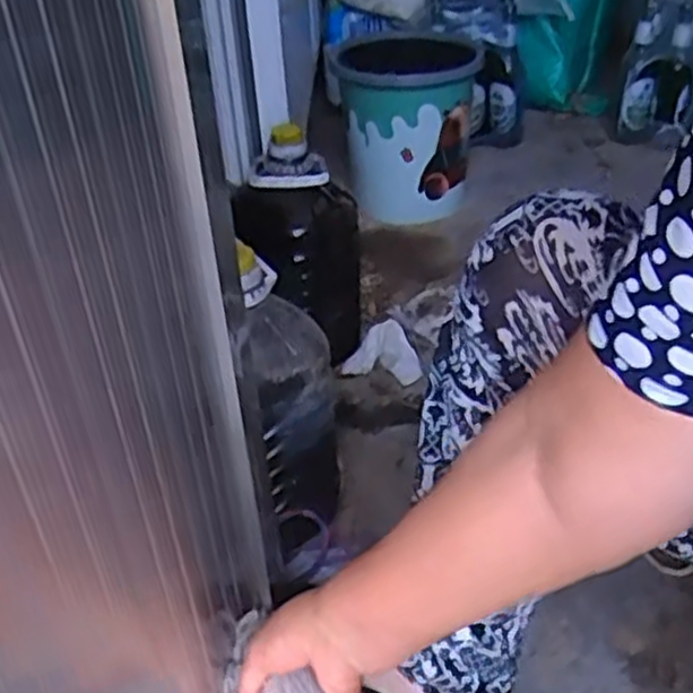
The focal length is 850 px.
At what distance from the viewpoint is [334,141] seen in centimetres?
188.7

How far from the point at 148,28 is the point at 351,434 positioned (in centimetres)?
63.9

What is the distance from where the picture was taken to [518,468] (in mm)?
427

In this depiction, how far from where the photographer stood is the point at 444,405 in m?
0.586

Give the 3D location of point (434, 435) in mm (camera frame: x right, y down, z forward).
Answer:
(63, 64, 612)

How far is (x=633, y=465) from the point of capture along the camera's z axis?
14.35 inches

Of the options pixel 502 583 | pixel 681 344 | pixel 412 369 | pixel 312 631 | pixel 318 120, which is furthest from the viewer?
pixel 318 120

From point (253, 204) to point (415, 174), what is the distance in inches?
19.76

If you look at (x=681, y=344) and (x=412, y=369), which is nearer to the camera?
(x=681, y=344)

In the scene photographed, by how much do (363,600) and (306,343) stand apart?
34.6 centimetres

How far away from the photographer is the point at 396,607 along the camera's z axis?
490 mm

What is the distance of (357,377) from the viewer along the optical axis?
1132 mm

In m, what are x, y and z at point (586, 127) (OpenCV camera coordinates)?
(0.489, -0.447, 1.725)

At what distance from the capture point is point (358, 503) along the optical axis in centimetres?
99.0

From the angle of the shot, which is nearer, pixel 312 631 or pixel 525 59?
pixel 312 631

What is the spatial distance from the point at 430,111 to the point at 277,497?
2.490 ft

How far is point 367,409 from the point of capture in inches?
42.98

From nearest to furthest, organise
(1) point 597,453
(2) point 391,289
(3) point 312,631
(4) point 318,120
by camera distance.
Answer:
(1) point 597,453 → (3) point 312,631 → (2) point 391,289 → (4) point 318,120

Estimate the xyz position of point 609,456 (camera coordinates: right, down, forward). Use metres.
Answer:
(0.116, 0.048, 0.371)

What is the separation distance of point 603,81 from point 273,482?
1.486 meters

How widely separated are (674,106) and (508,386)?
4.284 ft

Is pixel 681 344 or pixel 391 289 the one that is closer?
pixel 681 344

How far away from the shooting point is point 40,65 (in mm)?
457
